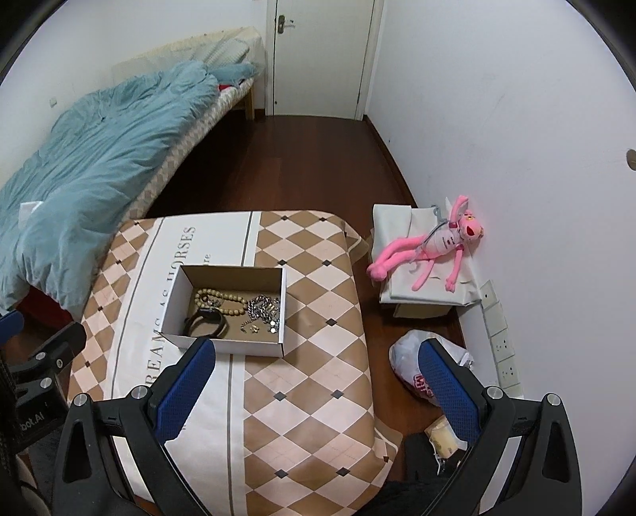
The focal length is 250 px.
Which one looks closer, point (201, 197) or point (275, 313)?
point (275, 313)

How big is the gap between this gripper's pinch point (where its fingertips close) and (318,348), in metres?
0.248

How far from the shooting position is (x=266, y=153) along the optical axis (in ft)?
4.947

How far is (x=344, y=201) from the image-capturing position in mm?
1271

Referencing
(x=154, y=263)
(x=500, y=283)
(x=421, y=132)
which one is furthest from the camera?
(x=421, y=132)

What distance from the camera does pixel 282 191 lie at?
4.171 feet

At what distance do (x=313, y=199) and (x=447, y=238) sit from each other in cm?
73.8

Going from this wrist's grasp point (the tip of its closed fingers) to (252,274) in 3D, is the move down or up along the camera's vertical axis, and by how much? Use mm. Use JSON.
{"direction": "up", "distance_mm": 29}

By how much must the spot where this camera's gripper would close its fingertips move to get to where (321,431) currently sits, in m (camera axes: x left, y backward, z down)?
(-0.006, -0.155, 0.185)

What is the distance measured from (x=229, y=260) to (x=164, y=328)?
18.9 centimetres

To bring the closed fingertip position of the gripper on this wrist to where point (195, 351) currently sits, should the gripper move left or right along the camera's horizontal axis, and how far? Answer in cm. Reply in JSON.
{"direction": "left", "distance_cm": 5.3}

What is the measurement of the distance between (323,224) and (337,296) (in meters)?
0.175

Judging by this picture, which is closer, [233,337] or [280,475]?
[280,475]

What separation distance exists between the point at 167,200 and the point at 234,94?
0.776 m

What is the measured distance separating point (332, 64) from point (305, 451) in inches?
93.72

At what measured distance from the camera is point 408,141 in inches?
46.58

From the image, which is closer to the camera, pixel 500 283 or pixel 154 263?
pixel 154 263

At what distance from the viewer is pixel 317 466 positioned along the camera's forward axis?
25.0 centimetres

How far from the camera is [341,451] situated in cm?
26.3

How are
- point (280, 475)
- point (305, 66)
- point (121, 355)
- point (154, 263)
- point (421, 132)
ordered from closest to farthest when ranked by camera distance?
point (280, 475) → point (121, 355) → point (154, 263) → point (421, 132) → point (305, 66)

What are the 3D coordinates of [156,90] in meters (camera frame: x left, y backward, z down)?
(1.047, -1.014, -1.176)

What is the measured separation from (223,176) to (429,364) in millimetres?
1504

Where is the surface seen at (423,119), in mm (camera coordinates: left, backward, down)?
(-536, -968, -750)

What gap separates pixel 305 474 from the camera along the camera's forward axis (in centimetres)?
24.3

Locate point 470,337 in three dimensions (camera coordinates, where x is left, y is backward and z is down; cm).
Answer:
(-54.2, -71.4, 23.9)

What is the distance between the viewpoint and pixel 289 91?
176.6 cm

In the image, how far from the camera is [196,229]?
1.593 ft
